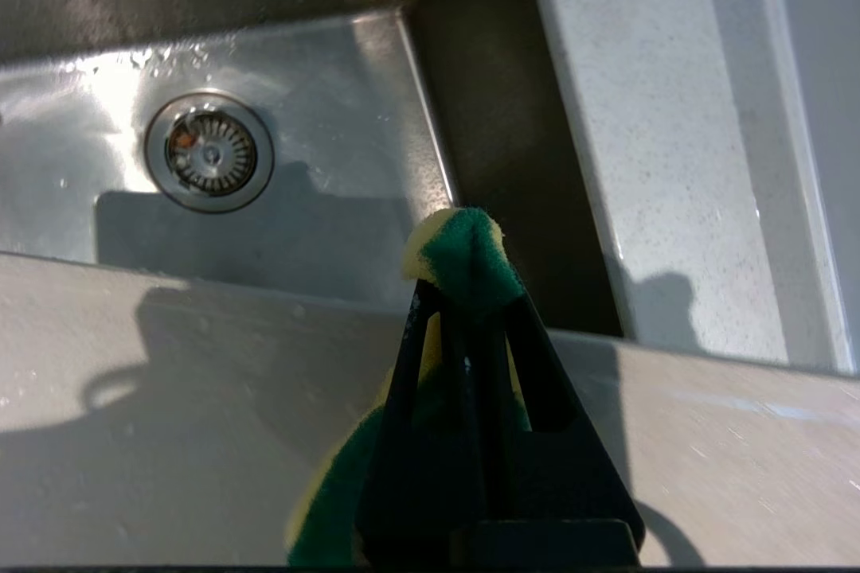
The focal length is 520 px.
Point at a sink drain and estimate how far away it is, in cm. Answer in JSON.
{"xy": [209, 142], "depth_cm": 53.0}
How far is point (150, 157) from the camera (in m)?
0.513
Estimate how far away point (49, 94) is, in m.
0.488
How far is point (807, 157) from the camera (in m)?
0.410
